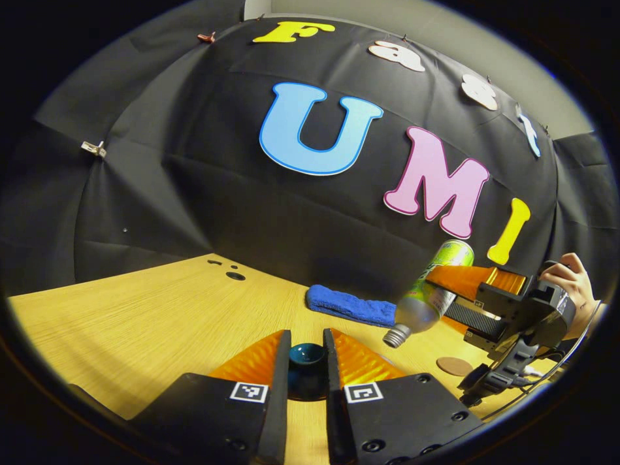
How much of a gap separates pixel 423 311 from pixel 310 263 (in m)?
0.491

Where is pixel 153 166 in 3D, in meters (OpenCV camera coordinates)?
(-0.524, -0.256, 0.530)

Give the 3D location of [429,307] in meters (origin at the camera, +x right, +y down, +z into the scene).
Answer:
(0.147, 0.104, 0.215)

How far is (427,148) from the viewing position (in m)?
0.602

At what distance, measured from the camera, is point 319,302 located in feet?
1.675

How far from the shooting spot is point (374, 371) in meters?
0.077

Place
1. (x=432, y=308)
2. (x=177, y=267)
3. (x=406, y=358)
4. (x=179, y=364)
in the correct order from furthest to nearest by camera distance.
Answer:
(x=177, y=267) → (x=406, y=358) → (x=432, y=308) → (x=179, y=364)

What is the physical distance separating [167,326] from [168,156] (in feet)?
2.103

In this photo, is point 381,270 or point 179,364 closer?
point 179,364

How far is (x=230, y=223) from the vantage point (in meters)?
0.664

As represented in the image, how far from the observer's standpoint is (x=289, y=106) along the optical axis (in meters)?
0.567

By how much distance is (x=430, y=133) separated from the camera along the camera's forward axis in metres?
0.593

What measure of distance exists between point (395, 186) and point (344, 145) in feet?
0.714

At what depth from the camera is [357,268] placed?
2.230 ft

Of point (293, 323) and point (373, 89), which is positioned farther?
point (373, 89)

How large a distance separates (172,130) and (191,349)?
2.446ft

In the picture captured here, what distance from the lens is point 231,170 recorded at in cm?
61.2
